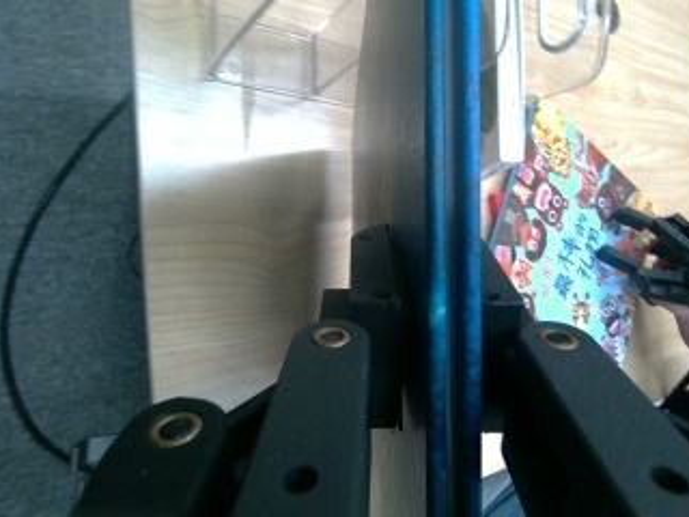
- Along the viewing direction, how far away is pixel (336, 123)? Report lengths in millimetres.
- approx. 378mm
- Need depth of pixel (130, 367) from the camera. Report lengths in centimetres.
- approx. 89.2cm
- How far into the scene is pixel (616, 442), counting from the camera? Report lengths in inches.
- approx. 2.0in
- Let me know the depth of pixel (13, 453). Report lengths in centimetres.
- approx. 80.8cm
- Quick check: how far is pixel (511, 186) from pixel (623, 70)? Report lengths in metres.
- approx. 0.299m
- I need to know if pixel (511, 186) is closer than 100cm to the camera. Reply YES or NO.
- YES
